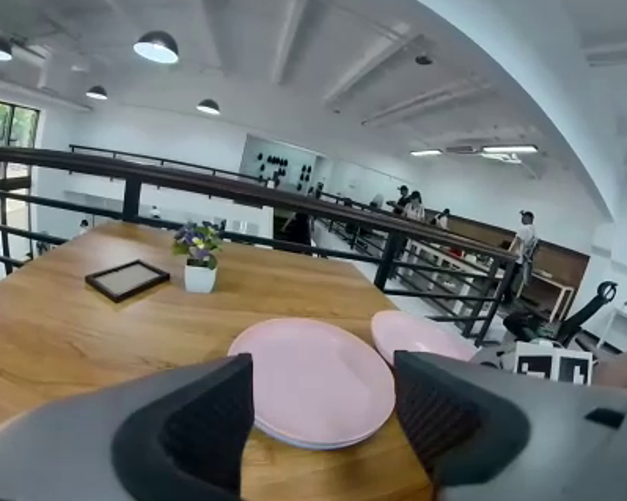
So how far away from us is pixel x=410, y=74 in this picture?
Options: 6.01 m | 3.22 m
-> 3.22 m
I'd like to know which is nearer the camera: pixel x=190, y=118 or pixel x=491, y=274.
Options: pixel x=190, y=118 | pixel x=491, y=274
-> pixel x=491, y=274
Please tell me the depth of pixel x=115, y=123 as seen from the camera.
Options: 4.25 m | 18.57 m | 8.88 m | 38.81 m
-> 4.25 m
need distance pixel x=381, y=36 to pixel x=491, y=274
Options: 1.34 m | 2.16 m | 3.49 m
-> 3.49 m
